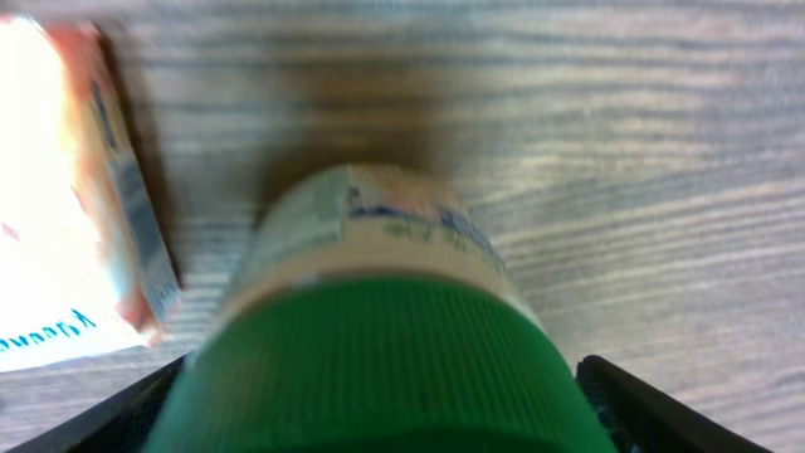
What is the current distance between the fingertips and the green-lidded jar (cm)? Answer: 4.3
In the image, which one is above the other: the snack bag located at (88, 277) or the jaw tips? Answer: the snack bag located at (88, 277)
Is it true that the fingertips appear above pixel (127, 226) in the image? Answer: no
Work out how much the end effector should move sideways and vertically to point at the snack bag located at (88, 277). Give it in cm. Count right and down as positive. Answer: (-6.9, -2.3)
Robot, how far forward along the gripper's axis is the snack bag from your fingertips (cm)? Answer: 0.5
